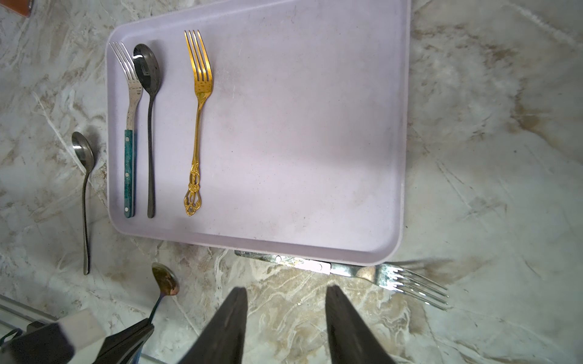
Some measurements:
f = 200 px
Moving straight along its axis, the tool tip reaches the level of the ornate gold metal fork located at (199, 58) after 8.6 inches.
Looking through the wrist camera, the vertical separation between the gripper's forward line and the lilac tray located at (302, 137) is 1.1 inches up.
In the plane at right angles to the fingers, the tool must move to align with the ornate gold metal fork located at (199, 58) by 4.3 inches left and 4.0 inches up.
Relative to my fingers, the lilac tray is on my right.
